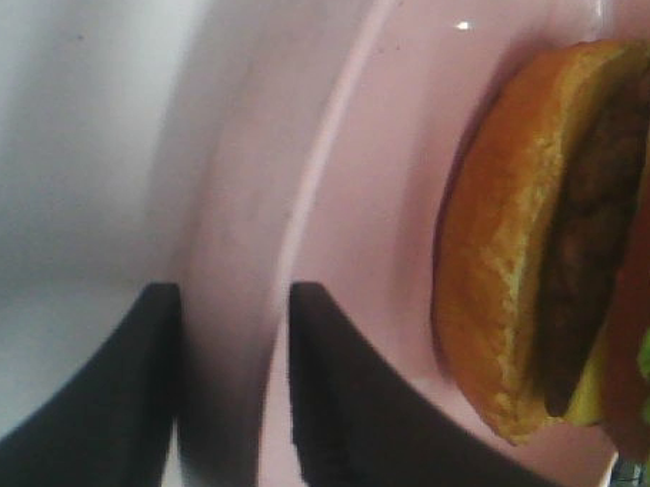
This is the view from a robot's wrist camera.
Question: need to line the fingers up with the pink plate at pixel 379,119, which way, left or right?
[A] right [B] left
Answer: [A]

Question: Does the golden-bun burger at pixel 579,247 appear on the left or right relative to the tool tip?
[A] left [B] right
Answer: [B]

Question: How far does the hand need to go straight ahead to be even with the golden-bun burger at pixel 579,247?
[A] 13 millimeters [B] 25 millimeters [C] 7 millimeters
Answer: [B]

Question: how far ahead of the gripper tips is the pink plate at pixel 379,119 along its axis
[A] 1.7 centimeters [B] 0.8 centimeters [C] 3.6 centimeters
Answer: [C]

